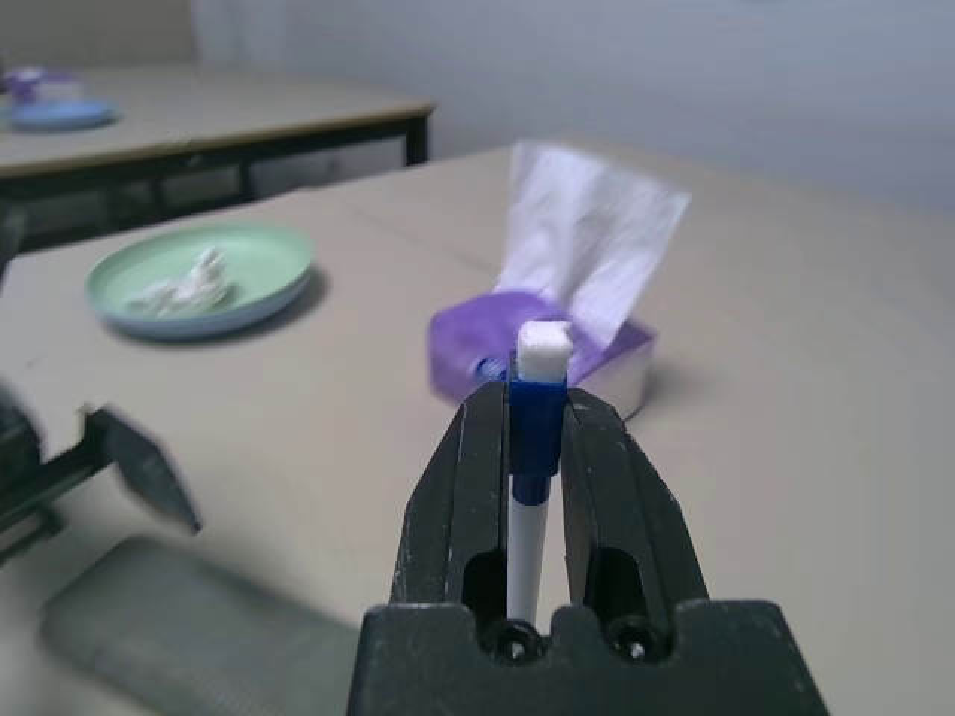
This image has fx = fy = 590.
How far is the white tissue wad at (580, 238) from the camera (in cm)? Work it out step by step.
True span ≈ 10.1 cm
Endpoints: (510, 203), (650, 273)
Apparent span = √((650 - 510)² + (273 - 203)²) = 157 px
Distance = focal length · true span / apparent span = 590 · 10.1 / 157 = 38.0 cm
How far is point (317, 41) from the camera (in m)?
2.11
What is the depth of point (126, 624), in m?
0.24
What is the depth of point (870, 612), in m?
0.29
